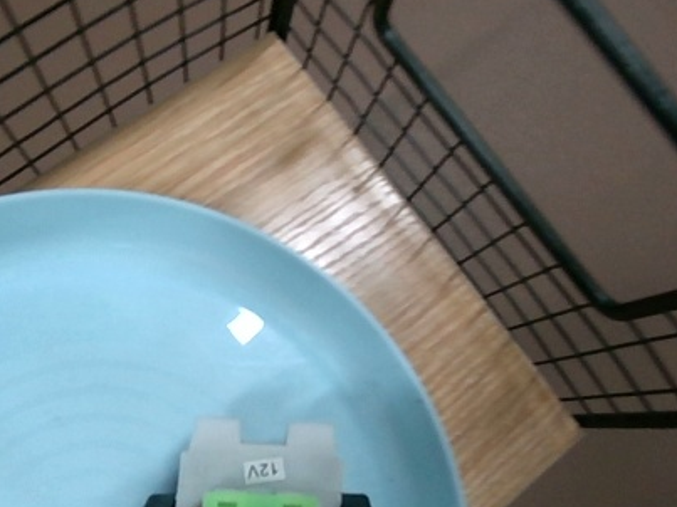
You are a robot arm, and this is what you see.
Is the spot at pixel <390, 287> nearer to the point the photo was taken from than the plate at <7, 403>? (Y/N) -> N
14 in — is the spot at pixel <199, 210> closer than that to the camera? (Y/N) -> Y
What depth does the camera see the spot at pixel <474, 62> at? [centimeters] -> Somewhere near 39.9 cm.
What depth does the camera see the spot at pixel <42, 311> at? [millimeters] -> 165 mm.
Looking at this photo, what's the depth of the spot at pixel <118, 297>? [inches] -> Roughly 6.7 in from the viewpoint.
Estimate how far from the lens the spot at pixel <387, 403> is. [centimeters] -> It's 16.8 cm away.
